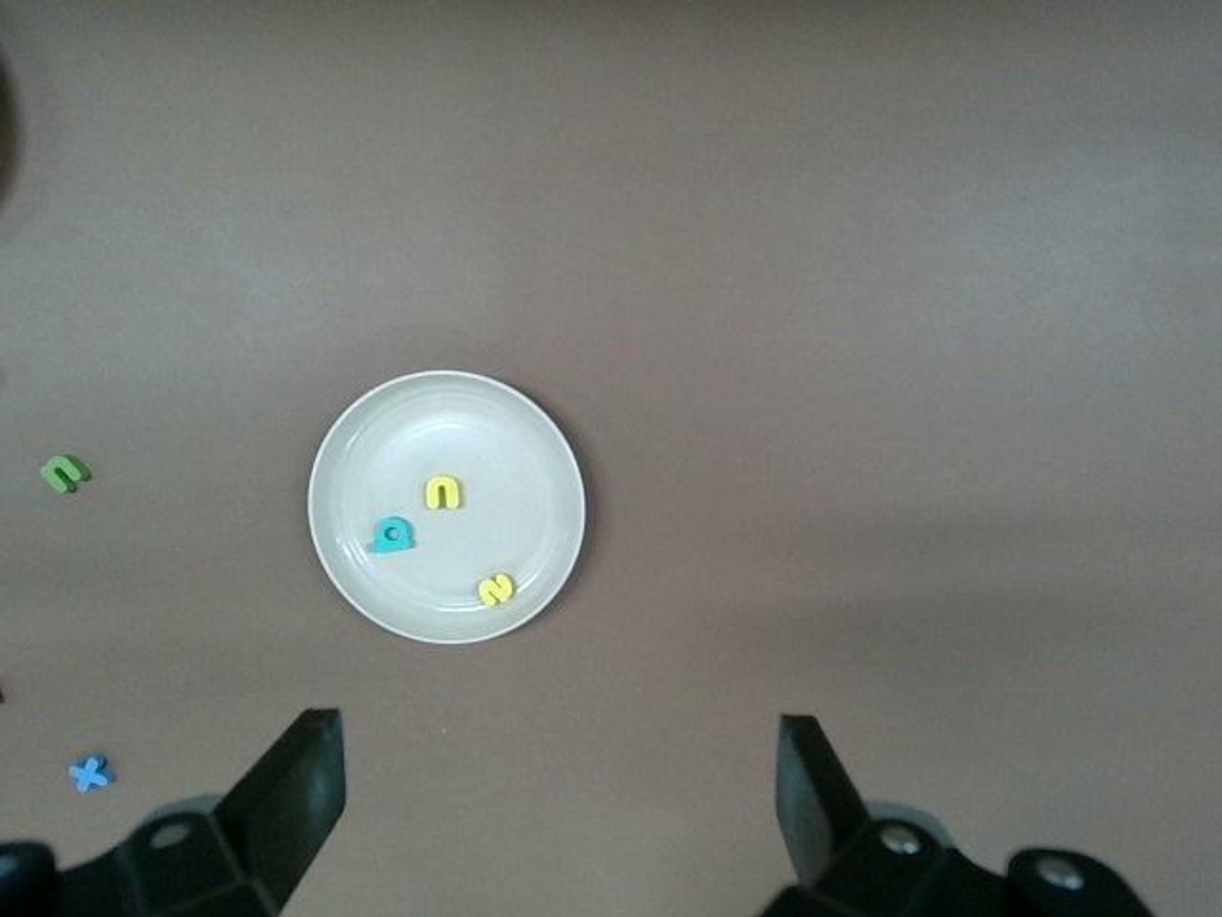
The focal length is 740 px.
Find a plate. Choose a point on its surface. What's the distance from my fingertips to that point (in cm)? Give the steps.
Where the fingertips would meet: at (567, 730), depth ~ 16.4 cm
Plate: at (447, 574), depth ~ 55.4 cm
Forward = object depth - fingertip depth = 55.4 - 16.4 = 39.0 cm
Right of the fingertips ~ -11.5 cm
Down from the fingertips ~ 2.5 cm
Total distance = sqrt(forward**2 + right**2 + down**2) = sqrt(39.0**2 + (-11.5)**2 + 2.5**2) = 40.7 cm
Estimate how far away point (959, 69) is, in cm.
51.4
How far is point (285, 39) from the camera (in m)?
0.513
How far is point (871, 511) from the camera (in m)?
0.552
